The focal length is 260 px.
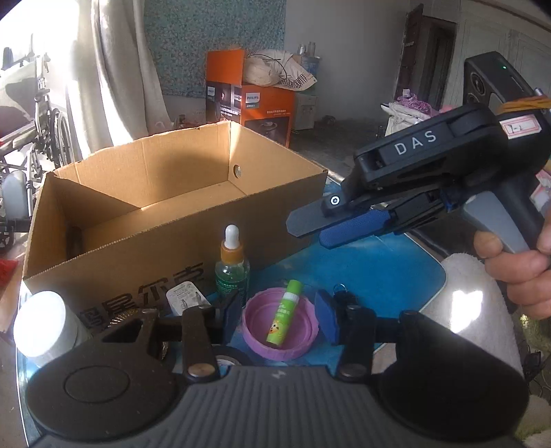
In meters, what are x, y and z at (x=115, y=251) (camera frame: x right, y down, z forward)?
(-0.122, 0.011, 0.168)

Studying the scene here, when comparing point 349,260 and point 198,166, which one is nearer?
point 349,260

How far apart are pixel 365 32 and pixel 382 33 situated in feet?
1.135

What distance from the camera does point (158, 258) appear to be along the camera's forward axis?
19.8 cm

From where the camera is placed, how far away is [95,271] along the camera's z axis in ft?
0.538

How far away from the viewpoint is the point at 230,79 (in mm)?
1309

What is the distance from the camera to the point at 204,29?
1.491m

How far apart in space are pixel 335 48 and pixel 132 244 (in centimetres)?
293.2

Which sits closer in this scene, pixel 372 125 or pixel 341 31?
pixel 341 31

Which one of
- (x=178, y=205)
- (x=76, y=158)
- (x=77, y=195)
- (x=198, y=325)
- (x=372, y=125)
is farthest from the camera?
(x=372, y=125)

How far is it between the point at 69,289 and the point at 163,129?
4.956 ft

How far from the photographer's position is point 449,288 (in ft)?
1.061

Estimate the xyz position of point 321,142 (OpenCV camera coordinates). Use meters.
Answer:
(0.385, -0.821, 2.170)

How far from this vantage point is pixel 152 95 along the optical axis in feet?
3.756

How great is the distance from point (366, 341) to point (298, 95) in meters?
2.496

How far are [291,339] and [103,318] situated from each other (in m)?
0.178

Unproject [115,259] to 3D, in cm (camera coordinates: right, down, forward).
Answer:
(-12.5, 1.8, 17.1)

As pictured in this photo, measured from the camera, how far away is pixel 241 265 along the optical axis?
228 mm

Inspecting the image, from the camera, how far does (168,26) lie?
131.1 centimetres

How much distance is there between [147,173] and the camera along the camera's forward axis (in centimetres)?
36.1

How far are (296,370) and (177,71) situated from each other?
85.45 inches

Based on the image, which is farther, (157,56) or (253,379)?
(157,56)

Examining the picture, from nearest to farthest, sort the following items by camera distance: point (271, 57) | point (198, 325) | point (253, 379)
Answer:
point (253, 379), point (198, 325), point (271, 57)
